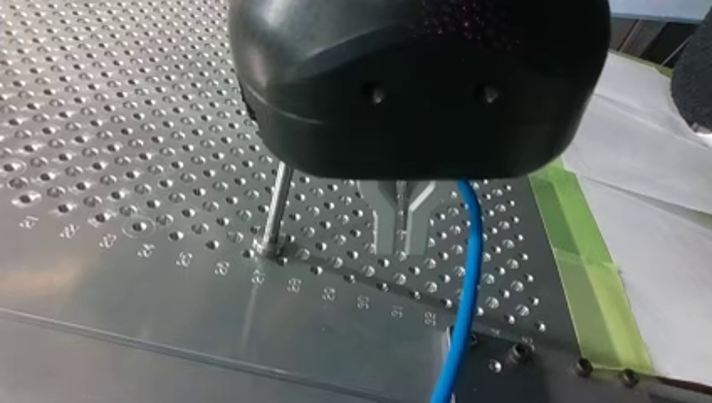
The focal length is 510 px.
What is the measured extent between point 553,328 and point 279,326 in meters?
0.168

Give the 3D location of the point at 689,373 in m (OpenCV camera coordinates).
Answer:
(0.205, 0.098, 0.319)

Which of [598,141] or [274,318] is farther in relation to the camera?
[598,141]

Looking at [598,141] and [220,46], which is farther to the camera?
[598,141]

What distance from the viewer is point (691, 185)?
0.538 metres

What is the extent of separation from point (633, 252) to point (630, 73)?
1.611 ft

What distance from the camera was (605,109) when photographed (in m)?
0.645

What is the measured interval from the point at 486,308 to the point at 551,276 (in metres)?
0.069

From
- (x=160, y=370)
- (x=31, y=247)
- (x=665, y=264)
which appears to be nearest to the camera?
(x=160, y=370)

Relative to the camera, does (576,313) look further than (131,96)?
No

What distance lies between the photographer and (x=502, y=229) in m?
0.372

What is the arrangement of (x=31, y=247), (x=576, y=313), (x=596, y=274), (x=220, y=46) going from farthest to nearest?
(x=220, y=46), (x=596, y=274), (x=576, y=313), (x=31, y=247)

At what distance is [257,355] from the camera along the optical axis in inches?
9.62

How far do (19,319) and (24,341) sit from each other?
0.012 meters

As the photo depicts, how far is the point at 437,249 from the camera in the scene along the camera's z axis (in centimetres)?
33.7

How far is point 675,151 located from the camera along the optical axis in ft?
2.038

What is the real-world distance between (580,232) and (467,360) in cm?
18.3

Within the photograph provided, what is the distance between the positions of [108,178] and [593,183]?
395mm

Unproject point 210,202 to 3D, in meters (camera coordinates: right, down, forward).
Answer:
(-0.092, -0.009, 0.311)

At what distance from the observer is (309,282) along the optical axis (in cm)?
28.6

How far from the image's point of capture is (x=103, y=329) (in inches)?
9.14

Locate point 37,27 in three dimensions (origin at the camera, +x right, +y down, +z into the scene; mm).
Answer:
(-254, -149, 400)

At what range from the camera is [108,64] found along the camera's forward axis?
39.0 centimetres
